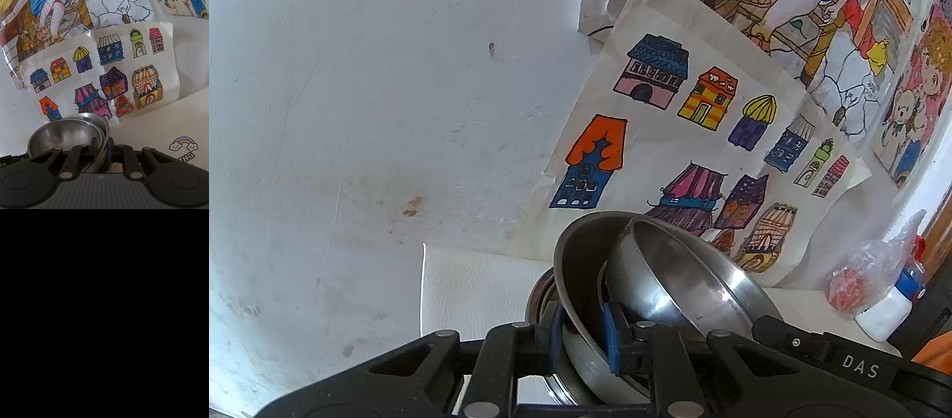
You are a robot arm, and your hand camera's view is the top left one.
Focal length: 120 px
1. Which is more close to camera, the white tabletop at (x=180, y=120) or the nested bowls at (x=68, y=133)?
The nested bowls.
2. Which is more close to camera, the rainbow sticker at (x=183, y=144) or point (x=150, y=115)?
The rainbow sticker at (x=183, y=144).
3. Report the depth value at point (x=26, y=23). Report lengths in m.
0.175 metres.
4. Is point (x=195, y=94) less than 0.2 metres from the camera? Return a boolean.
False
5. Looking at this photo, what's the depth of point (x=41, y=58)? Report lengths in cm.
21.8 centimetres.
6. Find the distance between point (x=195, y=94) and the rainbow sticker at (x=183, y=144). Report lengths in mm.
200 millimetres.
